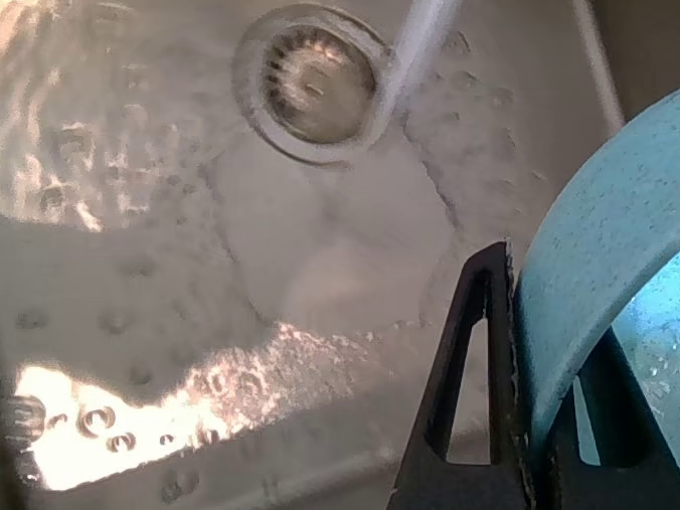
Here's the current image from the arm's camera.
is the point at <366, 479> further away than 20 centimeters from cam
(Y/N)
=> Y
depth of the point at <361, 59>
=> 50.8 centimeters
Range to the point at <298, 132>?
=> 48.9 centimeters
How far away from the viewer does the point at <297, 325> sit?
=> 46.6 centimeters
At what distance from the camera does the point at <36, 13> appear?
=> 45.7 centimeters
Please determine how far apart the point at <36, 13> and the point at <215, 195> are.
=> 15.3 centimeters
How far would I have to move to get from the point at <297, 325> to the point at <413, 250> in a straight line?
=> 10.4 centimeters
